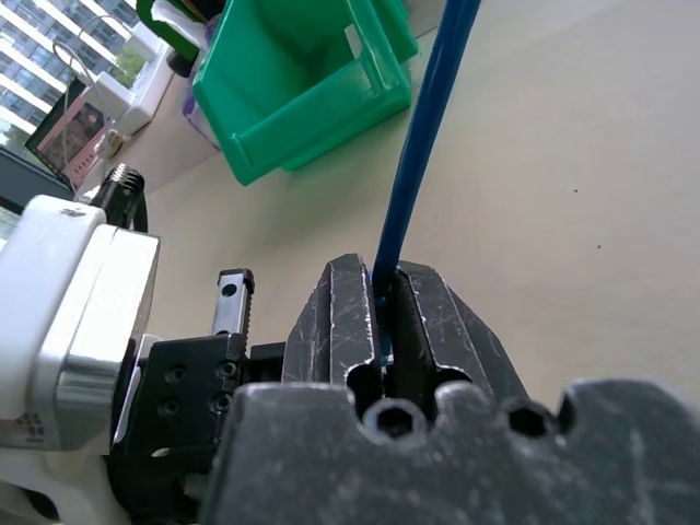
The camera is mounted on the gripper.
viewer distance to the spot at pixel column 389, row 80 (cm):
22.9
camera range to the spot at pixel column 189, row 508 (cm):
11.9
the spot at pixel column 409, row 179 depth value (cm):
8.0
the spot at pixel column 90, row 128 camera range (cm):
68.0
